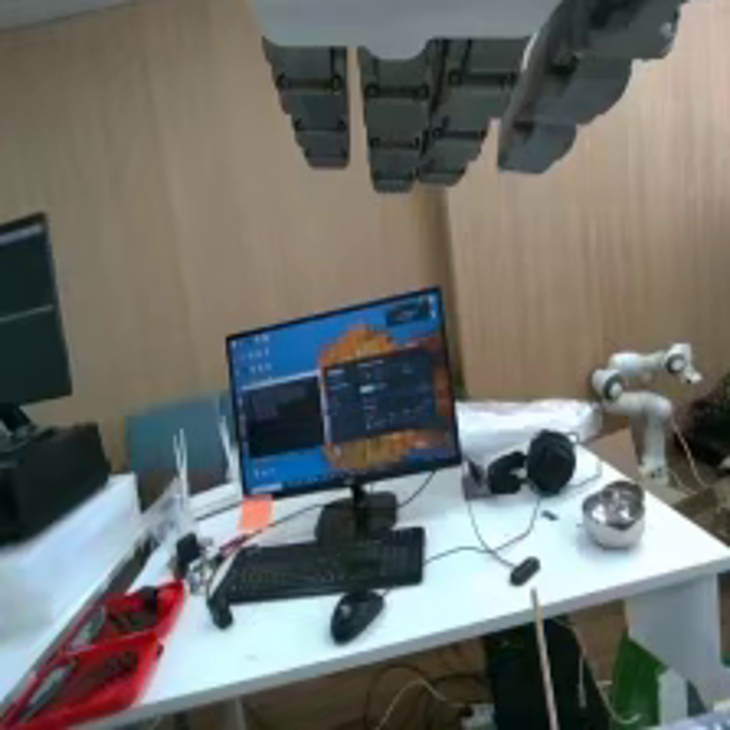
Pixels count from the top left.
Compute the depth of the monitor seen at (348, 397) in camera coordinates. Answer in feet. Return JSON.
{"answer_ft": 3.6}
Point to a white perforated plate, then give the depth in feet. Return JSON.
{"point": null, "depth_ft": null}
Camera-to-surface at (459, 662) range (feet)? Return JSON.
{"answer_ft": 5.6}
